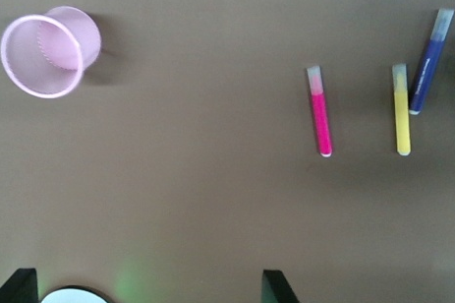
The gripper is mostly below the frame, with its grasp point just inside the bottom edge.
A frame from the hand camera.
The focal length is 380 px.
gripper approach offset of the pink cup	339mm
gripper advance to level with the pink marker	359mm
the pink marker left or right of hand	right
gripper lateral delta to the pink cup	left by 152mm
